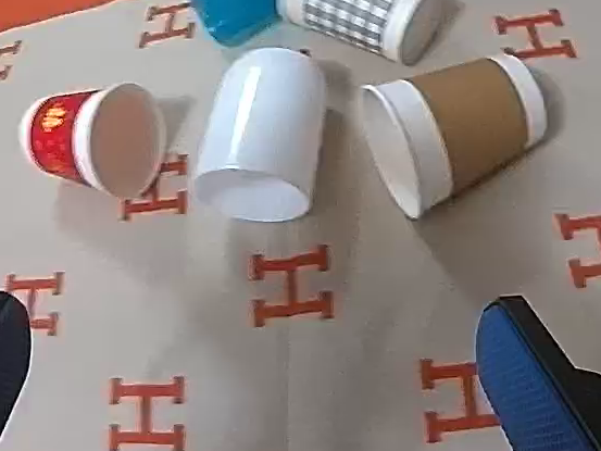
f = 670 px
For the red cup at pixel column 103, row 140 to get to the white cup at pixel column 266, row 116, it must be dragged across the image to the right.
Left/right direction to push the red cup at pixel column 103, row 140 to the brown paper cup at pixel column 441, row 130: right.
